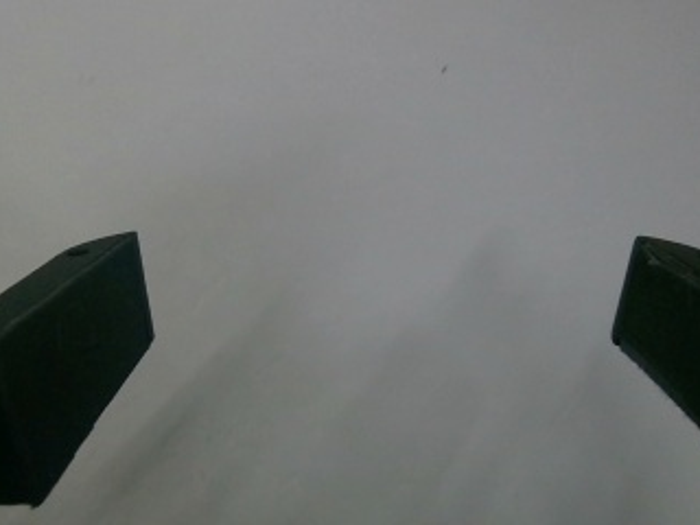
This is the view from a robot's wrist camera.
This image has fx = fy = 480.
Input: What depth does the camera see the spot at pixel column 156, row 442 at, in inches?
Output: about 4.5 inches
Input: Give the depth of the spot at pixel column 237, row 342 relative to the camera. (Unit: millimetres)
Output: about 127 millimetres
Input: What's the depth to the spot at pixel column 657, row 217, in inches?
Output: about 6.0 inches
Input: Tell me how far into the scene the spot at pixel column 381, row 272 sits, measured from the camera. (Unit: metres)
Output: about 0.139 metres
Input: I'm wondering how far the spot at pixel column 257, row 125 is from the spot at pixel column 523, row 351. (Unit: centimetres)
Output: about 11.3 centimetres
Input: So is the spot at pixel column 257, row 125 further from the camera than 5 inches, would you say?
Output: yes
